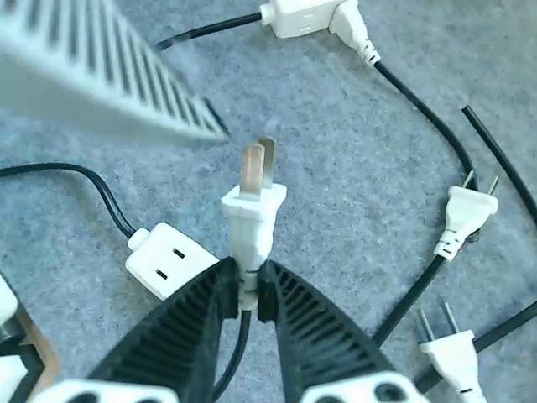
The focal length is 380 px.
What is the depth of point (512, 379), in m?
0.182
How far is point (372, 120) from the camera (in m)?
0.224
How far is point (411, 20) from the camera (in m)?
0.251
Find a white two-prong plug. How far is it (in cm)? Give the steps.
Location: (451, 353)
Endpoints: (430, 359), (476, 350)
Apparent size = sqrt((476 - 430)^2 + (359 - 350)^2) = 47 px
Actual size: about 2.0 cm
Depth = focal length * actual size / apparent size = 380 * 2.0 / 47 = 16.2 cm
